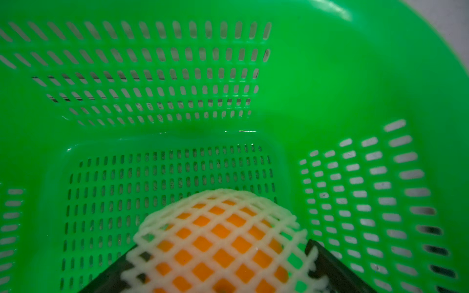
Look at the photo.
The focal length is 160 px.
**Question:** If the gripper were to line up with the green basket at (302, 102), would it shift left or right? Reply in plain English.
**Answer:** Hmm, right.

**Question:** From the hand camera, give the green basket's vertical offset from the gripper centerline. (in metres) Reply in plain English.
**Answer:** The green basket is 0.067 m up.

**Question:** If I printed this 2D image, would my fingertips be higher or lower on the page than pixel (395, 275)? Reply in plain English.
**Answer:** In the 2D image, the fingertips appear higher than pixel (395, 275).

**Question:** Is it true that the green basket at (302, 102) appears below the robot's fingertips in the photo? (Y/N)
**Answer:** N.

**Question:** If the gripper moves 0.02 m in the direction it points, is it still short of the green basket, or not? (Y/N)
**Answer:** Y

